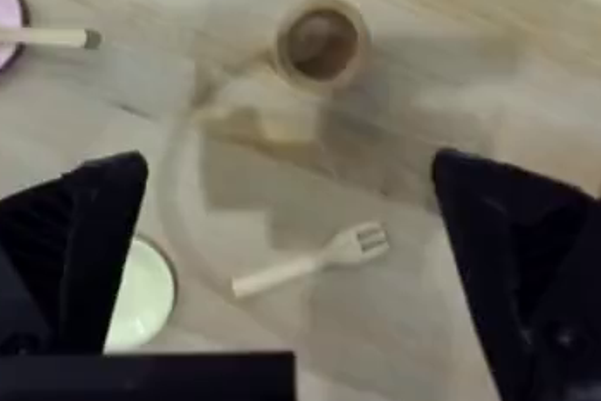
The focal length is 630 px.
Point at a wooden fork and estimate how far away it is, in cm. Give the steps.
Position in the image: (312, 265)
Edge pixels: (231, 286), (386, 235)
Apparent span = √((386 - 231)² + (286 - 235)²) = 163 px
Actual span ≈ 11.4 cm
Depth = focal length · actual span / apparent span = 630 · 11.4 / 163 = 44.1 cm
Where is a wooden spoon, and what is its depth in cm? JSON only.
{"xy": [16, 37], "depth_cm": 41.0}
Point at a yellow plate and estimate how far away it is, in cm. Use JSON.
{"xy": [143, 296], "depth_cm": 43.3}
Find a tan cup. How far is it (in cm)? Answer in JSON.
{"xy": [321, 42], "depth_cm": 39.9}
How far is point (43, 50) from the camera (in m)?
0.43
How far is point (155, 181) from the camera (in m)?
0.43
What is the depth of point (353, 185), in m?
0.44
